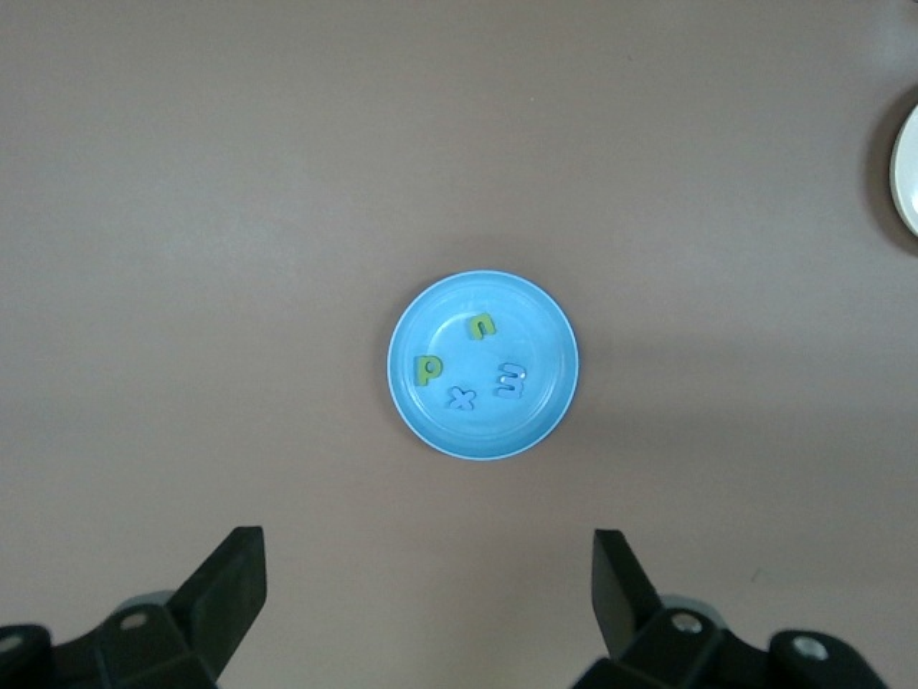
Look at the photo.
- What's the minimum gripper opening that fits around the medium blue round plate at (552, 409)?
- 19.9 cm
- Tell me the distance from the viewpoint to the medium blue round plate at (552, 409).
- 59.4 cm
